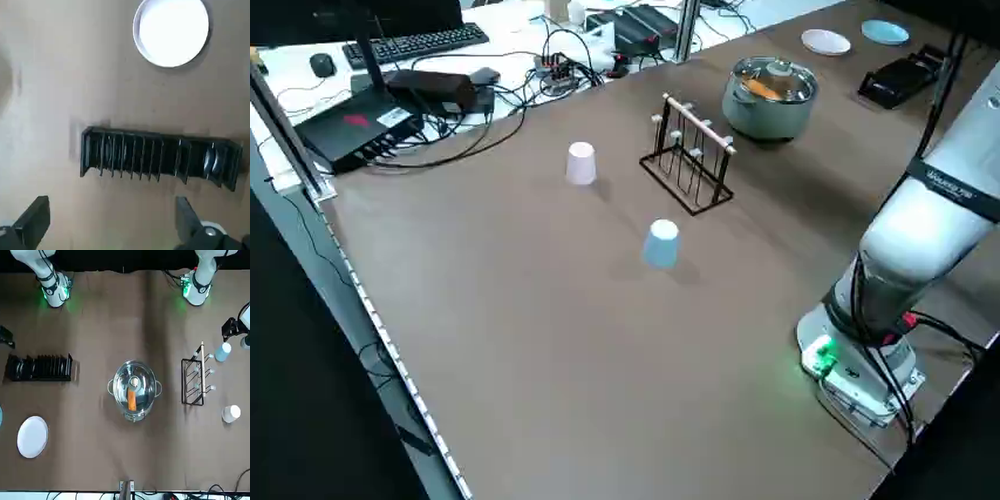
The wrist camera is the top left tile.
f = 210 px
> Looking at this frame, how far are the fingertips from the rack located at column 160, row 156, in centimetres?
41.5
